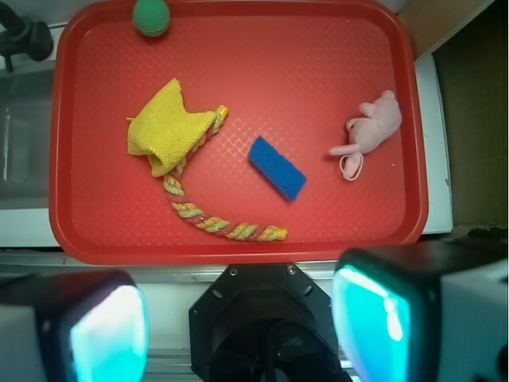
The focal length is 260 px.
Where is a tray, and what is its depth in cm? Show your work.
Pixel: (239, 248)
Endpoints: (52, 132), (421, 132)
Size in pixels = 421 - 52 = 369 px
True size ~ 39.9 cm
Distance from the camera = focal length * true size / size in pixels = 260 * 39.9 / 369 = 28.1 cm
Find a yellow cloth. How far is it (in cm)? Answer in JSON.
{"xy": [169, 126], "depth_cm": 25.1}
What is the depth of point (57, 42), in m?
0.289
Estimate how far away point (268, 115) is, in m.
0.289
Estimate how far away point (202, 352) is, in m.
0.258
